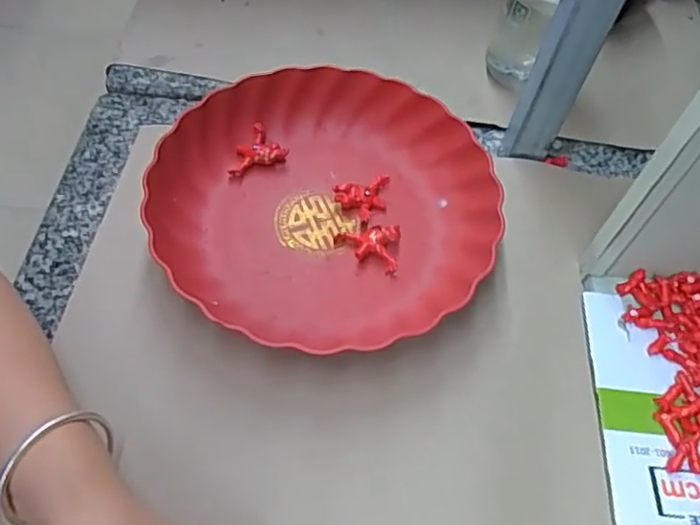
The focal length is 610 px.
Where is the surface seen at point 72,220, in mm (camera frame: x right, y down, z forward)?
(-210, -32, 452)

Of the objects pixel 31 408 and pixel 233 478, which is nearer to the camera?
pixel 31 408

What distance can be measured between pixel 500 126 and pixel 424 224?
130 mm

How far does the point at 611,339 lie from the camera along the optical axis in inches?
16.48

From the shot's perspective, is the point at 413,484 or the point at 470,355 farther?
the point at 470,355

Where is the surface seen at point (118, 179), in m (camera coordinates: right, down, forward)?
(-0.186, -0.067, 0.479)

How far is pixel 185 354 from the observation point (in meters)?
0.407

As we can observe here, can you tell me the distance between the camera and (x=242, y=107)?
481mm

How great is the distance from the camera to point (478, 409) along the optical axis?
0.391m

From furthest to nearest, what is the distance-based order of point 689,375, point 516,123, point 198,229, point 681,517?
point 516,123 > point 198,229 > point 689,375 > point 681,517

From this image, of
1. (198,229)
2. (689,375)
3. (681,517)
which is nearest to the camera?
(681,517)

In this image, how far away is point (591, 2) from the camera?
1.257 ft

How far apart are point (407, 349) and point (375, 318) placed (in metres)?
0.029

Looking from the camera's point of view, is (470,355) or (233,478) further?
(470,355)

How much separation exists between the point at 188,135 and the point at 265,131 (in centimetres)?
6.7

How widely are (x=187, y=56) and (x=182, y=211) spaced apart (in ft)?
0.638

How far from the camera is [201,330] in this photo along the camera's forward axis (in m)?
0.416

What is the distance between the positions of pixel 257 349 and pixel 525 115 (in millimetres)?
275

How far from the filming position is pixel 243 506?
36.3 cm

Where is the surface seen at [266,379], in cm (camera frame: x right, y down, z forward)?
(-5.4, 7.4, 39.7)

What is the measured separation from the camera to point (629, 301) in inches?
16.92

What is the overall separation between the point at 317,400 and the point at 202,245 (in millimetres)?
145

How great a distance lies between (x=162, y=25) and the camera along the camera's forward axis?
1.878 ft
